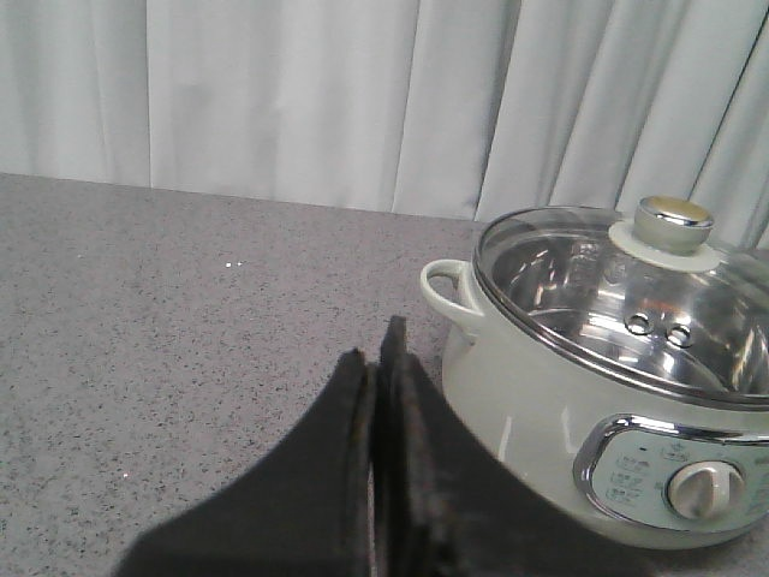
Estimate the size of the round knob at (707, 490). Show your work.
Physical size ≈ 4.2 cm
Edge pixels: (668, 490), (743, 490)
Size in pixels = 743 - 668 = 75 px
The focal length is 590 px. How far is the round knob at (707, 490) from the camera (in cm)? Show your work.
Depth = focal length × physical size / size in pixels = 590 × 4.2 / 75 = 33.0 cm
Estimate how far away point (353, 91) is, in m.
0.718
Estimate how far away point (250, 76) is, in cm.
70.3
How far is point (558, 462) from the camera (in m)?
0.347
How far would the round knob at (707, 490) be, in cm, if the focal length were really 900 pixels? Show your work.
Depth = focal length × physical size / size in pixels = 900 × 4.2 / 75 = 50.4 cm
